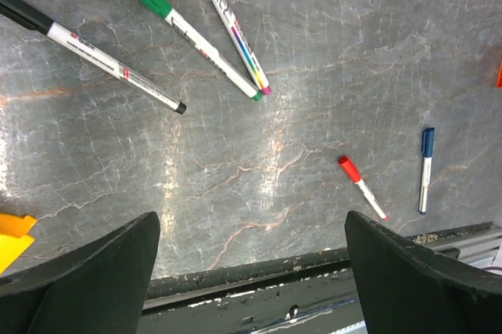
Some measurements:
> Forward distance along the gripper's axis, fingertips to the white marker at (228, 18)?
about 17.2 cm
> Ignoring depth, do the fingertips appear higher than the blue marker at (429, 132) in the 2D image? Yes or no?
no
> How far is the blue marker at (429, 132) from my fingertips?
about 37.7 cm
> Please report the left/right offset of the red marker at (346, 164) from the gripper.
right: 10.6 cm
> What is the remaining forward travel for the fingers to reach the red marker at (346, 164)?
about 16.8 cm
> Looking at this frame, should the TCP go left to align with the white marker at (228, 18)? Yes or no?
yes
